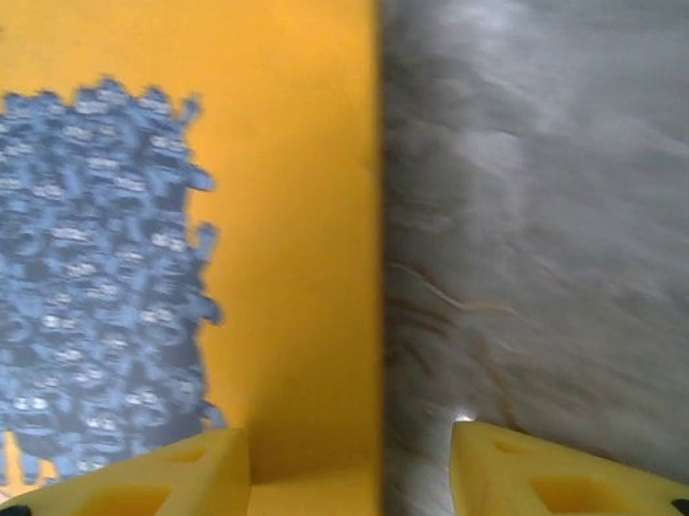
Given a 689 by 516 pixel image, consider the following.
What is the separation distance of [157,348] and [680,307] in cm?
8.2

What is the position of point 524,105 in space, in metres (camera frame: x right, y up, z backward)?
(0.028, 0.024, -0.079)

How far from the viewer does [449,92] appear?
0.088 metres

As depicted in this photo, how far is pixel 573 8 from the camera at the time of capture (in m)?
0.072

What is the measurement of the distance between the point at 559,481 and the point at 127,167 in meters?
0.083

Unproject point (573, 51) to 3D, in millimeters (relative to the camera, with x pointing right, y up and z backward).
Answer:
(33, 30, -73)

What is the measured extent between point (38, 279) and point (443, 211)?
7.4 centimetres

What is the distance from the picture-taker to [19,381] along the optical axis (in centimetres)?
9.5

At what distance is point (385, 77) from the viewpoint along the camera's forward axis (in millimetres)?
98

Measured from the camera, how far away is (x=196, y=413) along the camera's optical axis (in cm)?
9.3

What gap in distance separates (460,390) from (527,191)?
38 mm

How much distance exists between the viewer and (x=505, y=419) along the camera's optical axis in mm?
89

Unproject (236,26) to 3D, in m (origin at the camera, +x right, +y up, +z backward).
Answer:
(-0.017, 0.037, -0.081)

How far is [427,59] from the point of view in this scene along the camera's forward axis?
0.297 ft

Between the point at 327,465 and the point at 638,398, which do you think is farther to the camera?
the point at 327,465

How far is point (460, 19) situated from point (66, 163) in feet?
0.234

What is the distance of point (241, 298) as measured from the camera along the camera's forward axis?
0.089 meters

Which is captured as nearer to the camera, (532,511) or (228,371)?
(532,511)

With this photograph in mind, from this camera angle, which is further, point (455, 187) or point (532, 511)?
point (455, 187)

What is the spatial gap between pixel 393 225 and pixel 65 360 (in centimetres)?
6.6

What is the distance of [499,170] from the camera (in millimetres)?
84
